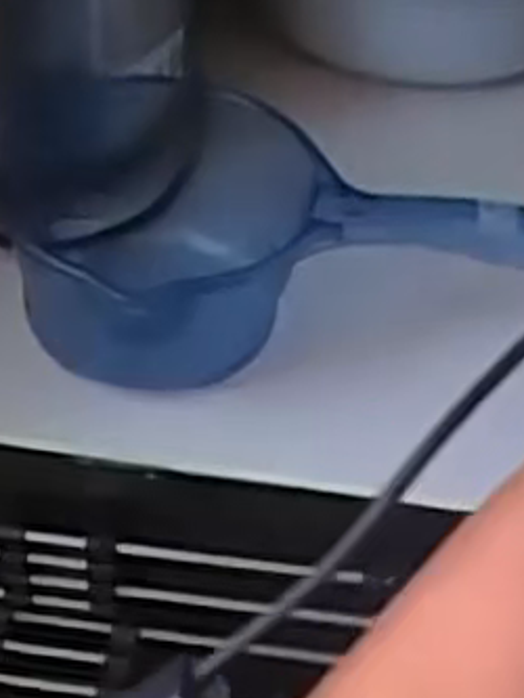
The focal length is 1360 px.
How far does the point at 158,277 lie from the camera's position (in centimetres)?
71.8

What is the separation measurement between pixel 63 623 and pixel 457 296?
0.255 m

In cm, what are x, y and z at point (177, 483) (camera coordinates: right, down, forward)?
(-3.9, 6.1, 63.9)

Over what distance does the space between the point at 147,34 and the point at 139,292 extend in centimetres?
13.4

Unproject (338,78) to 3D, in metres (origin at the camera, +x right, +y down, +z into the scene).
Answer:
(0.049, -0.173, 0.857)

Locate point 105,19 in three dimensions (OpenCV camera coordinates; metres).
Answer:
(-0.079, -0.166, 0.673)

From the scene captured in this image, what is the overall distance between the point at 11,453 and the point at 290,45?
12.81 inches

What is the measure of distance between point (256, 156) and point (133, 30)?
9.9 cm

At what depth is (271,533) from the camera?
2.060 feet

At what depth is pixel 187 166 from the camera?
2.400 feet

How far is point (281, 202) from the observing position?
73.9 centimetres

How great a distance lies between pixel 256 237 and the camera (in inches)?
28.89

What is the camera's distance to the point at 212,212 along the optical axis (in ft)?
2.413

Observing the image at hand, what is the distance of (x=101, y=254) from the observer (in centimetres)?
72.1

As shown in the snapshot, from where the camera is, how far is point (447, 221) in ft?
2.098

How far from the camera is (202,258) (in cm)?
73.0

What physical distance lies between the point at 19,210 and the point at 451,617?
44.4cm
